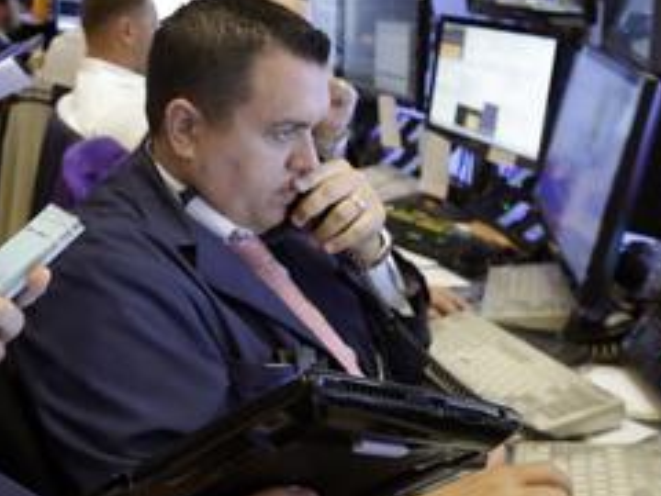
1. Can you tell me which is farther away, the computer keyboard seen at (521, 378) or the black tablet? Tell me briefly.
Probably the computer keyboard.
